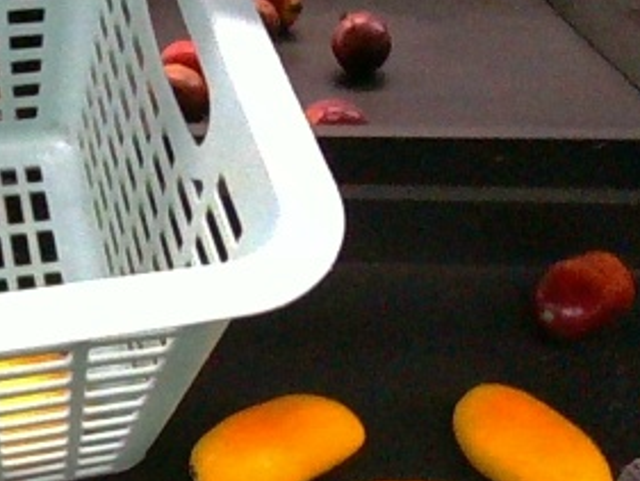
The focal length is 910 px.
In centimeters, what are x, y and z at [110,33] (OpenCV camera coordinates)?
(-9.3, -9.2, 39.6)

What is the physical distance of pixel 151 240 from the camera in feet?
1.265

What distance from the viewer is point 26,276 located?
1.422ft

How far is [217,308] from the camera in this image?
0.729 feet

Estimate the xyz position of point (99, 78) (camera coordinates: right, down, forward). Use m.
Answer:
(-0.104, -0.076, 0.421)

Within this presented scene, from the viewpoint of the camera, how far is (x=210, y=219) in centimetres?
32.2

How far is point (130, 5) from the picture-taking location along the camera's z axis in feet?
1.207

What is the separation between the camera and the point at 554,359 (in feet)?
2.328

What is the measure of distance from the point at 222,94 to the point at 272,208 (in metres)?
0.057

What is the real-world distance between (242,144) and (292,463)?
30.9cm

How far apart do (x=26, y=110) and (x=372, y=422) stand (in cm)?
30.3

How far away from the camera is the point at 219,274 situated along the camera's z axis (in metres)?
0.229

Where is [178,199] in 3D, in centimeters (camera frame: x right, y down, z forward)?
(-5.3, -1.5, 33.6)

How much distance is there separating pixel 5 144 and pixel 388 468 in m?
0.315

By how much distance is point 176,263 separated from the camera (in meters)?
0.351

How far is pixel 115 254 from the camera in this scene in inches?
16.49
